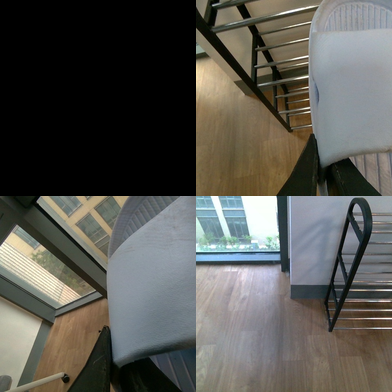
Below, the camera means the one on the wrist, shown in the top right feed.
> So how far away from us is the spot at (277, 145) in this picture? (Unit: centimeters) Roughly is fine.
Somewhere near 68 cm.
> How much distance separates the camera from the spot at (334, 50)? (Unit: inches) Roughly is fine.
The spot at (334, 50) sits about 4 in away.
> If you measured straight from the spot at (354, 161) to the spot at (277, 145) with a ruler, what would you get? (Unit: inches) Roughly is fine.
approx 23 in
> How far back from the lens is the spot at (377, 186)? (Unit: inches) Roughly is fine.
It's roughly 4 in from the lens.
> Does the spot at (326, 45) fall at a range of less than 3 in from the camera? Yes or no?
no
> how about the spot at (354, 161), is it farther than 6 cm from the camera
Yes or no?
yes
